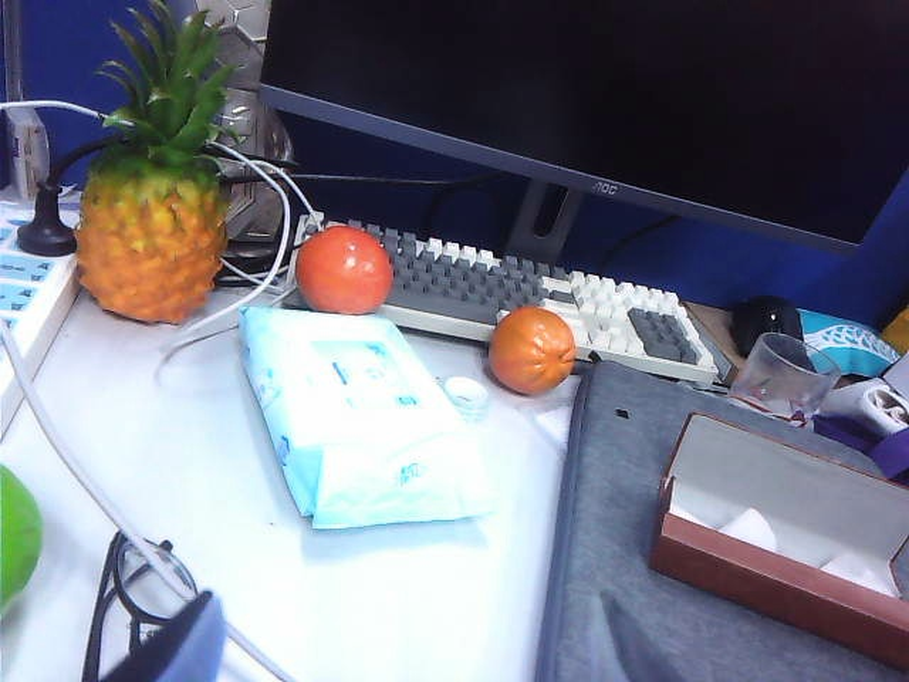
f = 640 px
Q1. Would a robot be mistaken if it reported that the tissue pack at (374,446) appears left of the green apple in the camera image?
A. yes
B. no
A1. A

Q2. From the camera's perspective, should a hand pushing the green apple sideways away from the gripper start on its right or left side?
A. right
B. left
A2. A

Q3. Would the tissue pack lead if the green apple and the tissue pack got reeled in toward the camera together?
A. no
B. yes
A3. A

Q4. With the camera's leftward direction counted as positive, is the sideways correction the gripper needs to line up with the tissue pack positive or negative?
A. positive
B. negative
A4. A

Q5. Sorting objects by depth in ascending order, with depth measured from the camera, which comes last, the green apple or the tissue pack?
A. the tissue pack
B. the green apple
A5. A

